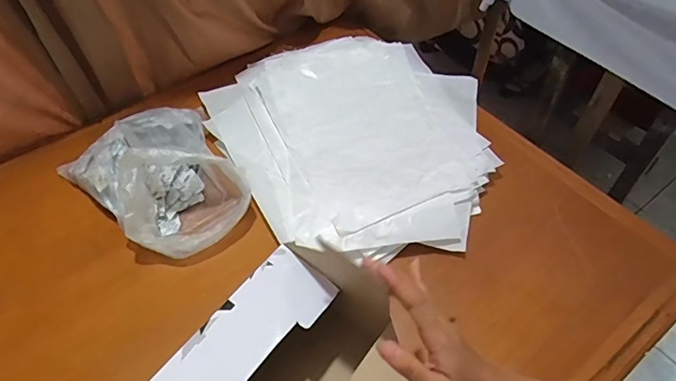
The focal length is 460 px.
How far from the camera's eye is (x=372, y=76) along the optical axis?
77.0 centimetres

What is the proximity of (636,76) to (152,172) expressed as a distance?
32.59 inches

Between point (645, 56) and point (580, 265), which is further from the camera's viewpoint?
point (645, 56)

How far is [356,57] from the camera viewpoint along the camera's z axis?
2.593 feet

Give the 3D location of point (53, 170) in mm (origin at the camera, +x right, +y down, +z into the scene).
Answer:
(-428, -31, 695)

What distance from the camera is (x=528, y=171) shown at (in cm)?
69.1

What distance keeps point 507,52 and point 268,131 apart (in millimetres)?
1187

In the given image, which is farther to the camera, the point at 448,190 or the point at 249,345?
the point at 448,190

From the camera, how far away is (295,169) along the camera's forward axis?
2.194 feet

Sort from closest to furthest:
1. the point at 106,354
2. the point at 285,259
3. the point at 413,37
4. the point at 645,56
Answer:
the point at 285,259
the point at 106,354
the point at 645,56
the point at 413,37

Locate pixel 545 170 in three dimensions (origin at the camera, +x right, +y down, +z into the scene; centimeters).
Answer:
(30.6, -3.0, 68.1)

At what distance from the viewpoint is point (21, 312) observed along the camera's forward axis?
57.6 cm

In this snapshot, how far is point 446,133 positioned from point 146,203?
0.436 m

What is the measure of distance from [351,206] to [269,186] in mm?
128

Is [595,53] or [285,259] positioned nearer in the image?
[285,259]

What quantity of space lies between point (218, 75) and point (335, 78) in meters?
0.241

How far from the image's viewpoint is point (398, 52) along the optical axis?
81.6cm

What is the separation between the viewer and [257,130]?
72.2 cm

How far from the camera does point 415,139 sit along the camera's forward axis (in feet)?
2.246

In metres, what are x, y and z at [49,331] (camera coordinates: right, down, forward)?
(-0.352, 0.172, 0.565)

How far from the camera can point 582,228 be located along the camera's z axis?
0.630 m

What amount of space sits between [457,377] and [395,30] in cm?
81.3

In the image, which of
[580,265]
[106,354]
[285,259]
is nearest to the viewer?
[285,259]
